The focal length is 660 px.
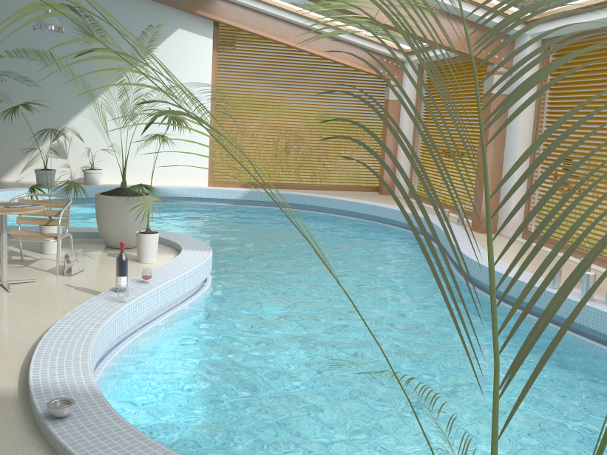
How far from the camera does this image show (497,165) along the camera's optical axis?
10284 millimetres

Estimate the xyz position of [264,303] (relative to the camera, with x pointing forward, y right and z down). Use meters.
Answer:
(6.76, -0.40, 0.79)

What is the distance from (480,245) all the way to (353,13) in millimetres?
3839

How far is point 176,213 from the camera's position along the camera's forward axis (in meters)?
12.5

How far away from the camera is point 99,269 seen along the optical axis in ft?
22.2

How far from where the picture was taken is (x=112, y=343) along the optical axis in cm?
533

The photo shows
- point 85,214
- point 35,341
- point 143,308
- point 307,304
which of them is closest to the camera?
point 35,341

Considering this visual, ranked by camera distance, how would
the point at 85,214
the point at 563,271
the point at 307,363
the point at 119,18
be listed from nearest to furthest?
the point at 307,363
the point at 563,271
the point at 85,214
the point at 119,18

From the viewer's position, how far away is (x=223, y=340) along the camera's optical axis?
5592 mm

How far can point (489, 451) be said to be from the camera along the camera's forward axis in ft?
12.9

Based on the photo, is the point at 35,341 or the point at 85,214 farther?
the point at 85,214

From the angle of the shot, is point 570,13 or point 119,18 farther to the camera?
point 119,18

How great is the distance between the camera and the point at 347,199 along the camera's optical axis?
13264 millimetres

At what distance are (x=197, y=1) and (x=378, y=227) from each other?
6.18 m

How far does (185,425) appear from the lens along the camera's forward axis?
406 centimetres

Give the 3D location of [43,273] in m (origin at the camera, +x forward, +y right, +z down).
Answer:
(6.47, -2.56, 0.45)

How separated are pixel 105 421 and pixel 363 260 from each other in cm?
613

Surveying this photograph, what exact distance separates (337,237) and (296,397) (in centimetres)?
641

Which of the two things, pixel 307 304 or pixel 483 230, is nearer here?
pixel 307 304

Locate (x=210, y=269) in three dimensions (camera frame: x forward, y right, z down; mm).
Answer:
(7353, -1043, 467)

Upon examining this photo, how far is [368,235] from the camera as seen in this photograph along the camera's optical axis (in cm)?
1122

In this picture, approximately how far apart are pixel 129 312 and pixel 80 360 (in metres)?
1.27

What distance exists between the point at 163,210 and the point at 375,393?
29.1ft
